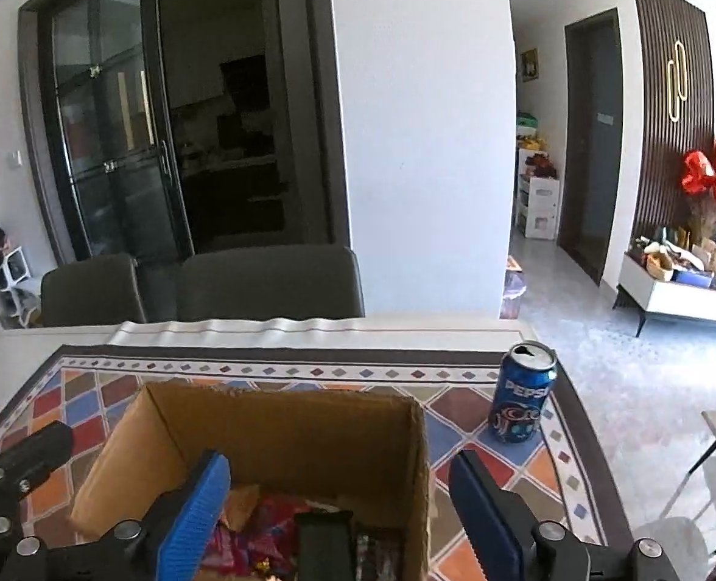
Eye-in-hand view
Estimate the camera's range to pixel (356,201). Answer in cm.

130.9cm, roughly.

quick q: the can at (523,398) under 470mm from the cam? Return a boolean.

True

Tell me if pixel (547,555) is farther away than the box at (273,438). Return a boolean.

False

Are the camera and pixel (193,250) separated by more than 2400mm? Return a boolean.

False

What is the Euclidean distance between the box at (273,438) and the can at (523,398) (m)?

Straight line: 0.251m.

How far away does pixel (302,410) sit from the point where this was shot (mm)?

Roughly 269mm from the viewpoint.

